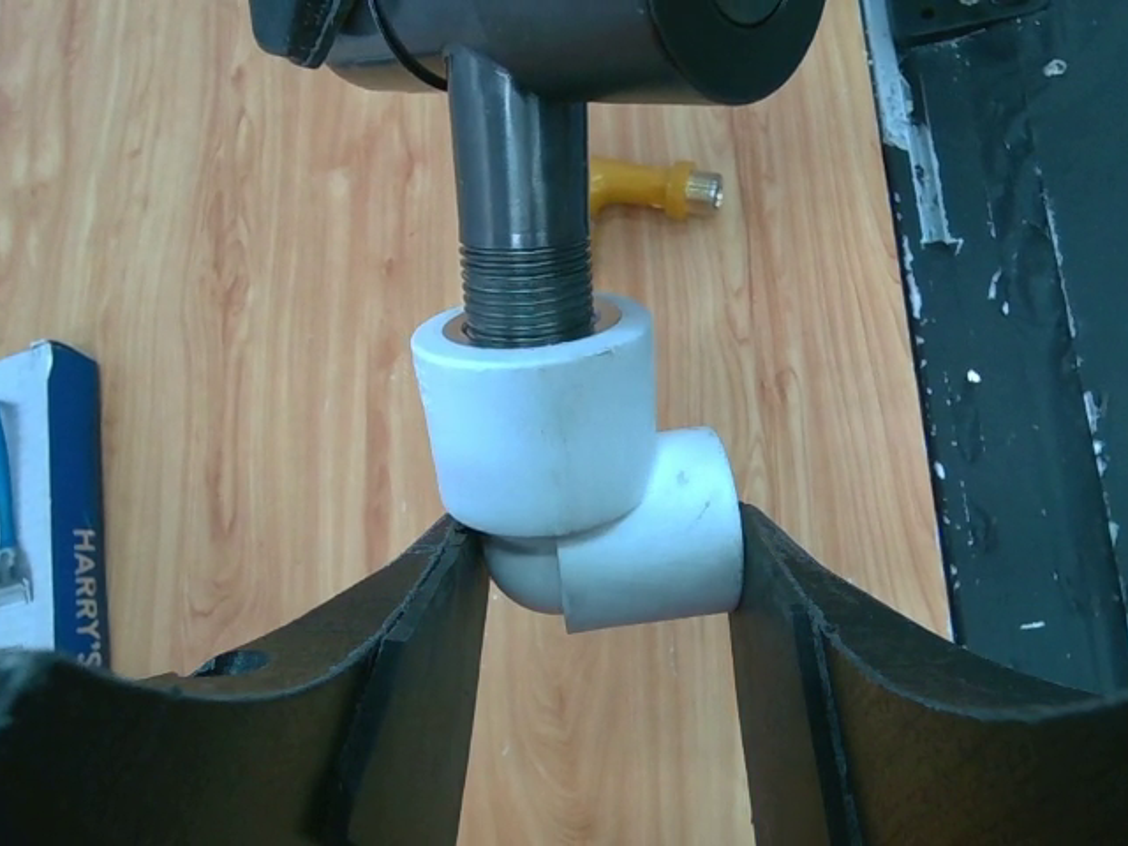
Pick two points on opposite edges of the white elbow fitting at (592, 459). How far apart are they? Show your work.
True size ≈ 4.6 cm
Edges: (441, 490), (714, 435)
Size in pixels = sqrt((714 - 441)^2 + (490 - 435)^2) = 278 px
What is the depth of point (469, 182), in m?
0.10
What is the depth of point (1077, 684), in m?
0.29
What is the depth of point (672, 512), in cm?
12.1
